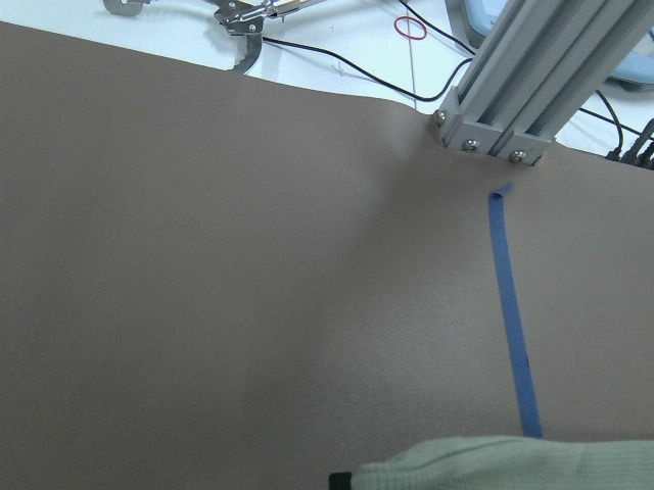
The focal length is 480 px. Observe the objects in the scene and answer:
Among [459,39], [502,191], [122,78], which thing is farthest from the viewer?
[459,39]

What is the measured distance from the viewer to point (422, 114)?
314 millimetres

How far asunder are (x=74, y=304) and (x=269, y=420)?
9.3cm

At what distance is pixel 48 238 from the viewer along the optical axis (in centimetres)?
20.6

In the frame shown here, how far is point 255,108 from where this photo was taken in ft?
0.919

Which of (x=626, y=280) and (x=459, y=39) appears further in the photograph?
(x=459, y=39)

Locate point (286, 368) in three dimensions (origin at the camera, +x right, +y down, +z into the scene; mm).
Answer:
(-17, 51, 203)

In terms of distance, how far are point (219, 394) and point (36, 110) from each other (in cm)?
17.3

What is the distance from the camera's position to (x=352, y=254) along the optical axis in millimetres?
243

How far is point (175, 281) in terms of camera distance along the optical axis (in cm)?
21.1

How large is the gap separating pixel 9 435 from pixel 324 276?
13.8 cm

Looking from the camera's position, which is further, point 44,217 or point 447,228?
point 447,228

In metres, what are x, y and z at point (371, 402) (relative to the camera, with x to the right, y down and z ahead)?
(0.019, 0.066, 0.204)

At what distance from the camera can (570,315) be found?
0.258 meters

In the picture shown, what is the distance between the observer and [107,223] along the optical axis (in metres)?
0.217

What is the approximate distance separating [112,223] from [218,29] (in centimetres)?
34.6

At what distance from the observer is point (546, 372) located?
235 millimetres

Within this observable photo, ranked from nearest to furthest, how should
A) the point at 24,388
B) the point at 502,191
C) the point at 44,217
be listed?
the point at 24,388 < the point at 44,217 < the point at 502,191

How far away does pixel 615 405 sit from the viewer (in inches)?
9.27

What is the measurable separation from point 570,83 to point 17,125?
290 mm

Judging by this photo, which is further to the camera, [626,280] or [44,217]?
[626,280]

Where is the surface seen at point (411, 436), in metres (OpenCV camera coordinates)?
(0.035, 0.080, 0.200)

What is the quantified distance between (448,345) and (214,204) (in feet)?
0.439
